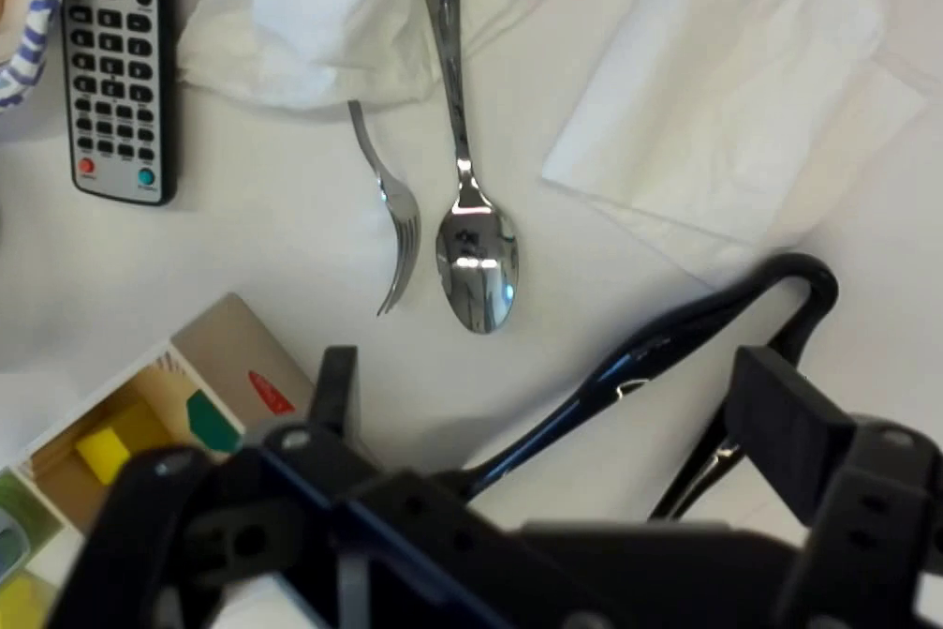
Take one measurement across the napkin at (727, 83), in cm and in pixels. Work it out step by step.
Real size: about 11.2 cm
Endpoints: (626, 17), (860, 169)
Apparent size = sqrt((860 - 626)^2 + (169 - 17)^2) = 279 px
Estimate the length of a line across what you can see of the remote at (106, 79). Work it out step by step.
Real size: about 5.0 cm
Endpoints: (67, 79), (175, 79)
Apparent size = 175 - 67 = 108 px
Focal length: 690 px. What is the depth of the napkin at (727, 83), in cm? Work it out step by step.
Distance from the camera = focal length * real size / apparent size = 690 * 11.2 / 279 = 27.7 cm
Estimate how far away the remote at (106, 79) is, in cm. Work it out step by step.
Distance from the camera = focal length * real size / apparent size = 690 * 5.0 / 108 = 31.9 cm
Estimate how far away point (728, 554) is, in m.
0.09
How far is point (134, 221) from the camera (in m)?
0.35
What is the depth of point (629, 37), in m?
0.27
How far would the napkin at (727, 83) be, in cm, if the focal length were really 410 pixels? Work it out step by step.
Distance from the camera = focal length * real size / apparent size = 410 * 11.2 / 279 = 16.5 cm
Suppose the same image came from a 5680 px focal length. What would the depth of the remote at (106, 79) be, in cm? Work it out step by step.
Distance from the camera = focal length * real size / apparent size = 5680 * 5.0 / 108 = 263.0 cm
